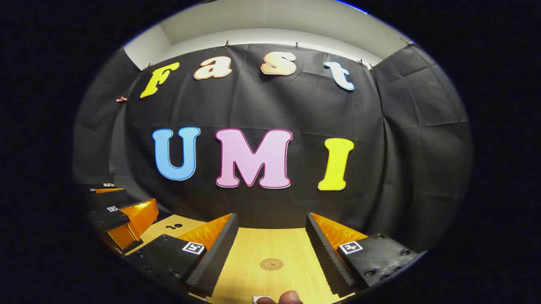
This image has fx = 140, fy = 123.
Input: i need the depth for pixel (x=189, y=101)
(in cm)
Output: 50.4
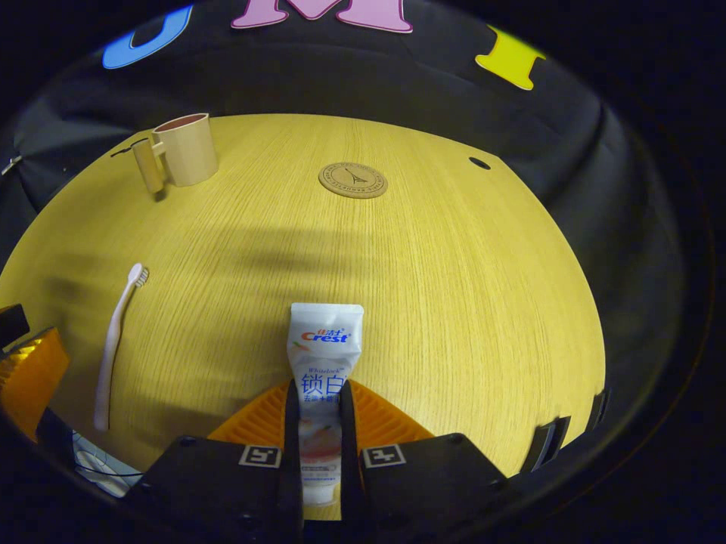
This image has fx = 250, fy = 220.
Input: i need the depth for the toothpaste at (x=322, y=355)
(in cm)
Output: 12.4
